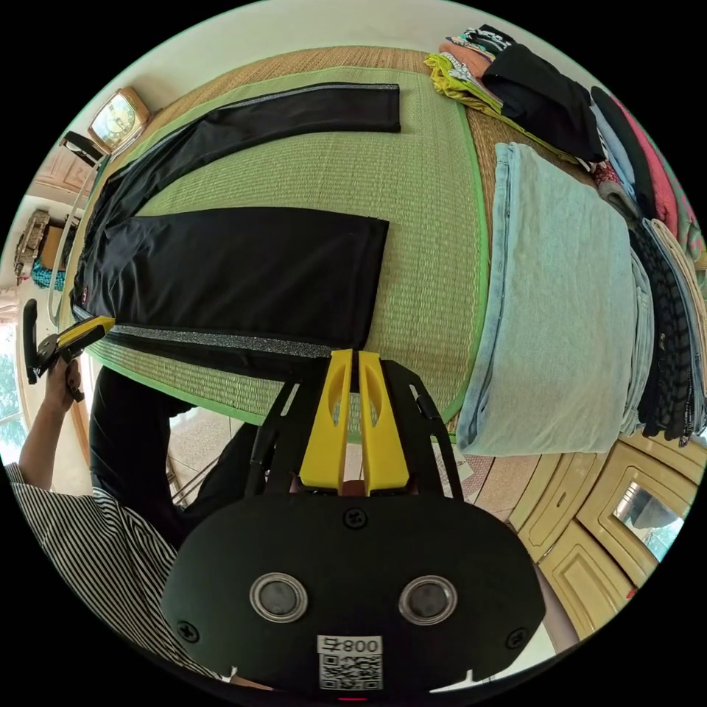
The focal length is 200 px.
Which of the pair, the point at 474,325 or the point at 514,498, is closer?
the point at 474,325

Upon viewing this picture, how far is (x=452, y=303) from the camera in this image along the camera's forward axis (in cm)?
16.2

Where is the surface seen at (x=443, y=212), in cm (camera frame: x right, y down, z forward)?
(8.4, -13.8, 15.4)

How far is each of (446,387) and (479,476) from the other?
85.4 cm

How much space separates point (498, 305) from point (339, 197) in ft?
0.573

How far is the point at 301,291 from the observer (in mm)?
164

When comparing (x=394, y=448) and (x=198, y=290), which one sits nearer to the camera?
(x=394, y=448)

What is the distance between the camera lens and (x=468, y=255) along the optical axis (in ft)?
0.516

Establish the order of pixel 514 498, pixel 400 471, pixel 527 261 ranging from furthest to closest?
1. pixel 514 498
2. pixel 527 261
3. pixel 400 471

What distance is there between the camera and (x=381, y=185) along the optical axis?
0.155m

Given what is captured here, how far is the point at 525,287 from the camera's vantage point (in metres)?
0.132

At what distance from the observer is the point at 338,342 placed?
16.6 centimetres

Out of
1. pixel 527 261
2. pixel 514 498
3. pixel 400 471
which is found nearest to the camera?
pixel 400 471

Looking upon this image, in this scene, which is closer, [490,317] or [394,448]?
[394,448]

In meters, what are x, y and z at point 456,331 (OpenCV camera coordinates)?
(0.088, -0.024, 0.164)

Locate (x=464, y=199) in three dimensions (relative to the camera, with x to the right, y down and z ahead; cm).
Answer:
(10.9, -15.9, 15.1)

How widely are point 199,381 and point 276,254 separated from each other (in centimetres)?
14.9

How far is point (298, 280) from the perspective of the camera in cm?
16.3

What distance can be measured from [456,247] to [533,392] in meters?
0.141

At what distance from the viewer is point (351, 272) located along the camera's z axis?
160 millimetres

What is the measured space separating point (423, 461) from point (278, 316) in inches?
6.04

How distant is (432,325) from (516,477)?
105.8 cm

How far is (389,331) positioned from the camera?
0.166 meters
